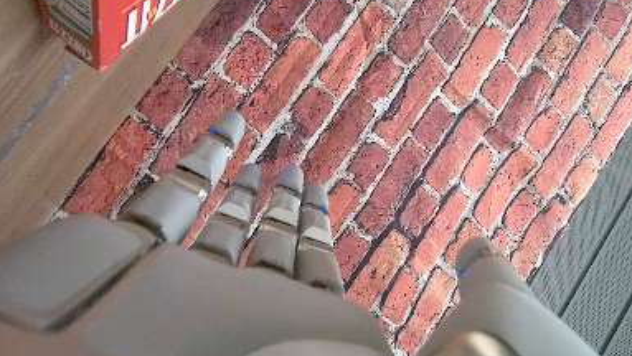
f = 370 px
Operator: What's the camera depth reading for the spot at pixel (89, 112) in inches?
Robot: about 18.5 inches
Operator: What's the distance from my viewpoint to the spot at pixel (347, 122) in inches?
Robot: about 28.4 inches
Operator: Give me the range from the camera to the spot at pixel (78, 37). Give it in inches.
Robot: about 10.5 inches
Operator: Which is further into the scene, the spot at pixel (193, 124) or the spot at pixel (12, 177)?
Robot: the spot at pixel (193, 124)
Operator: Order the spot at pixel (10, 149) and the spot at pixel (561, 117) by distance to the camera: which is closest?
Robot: the spot at pixel (10, 149)
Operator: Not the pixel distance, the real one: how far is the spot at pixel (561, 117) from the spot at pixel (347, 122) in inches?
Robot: about 19.6 inches
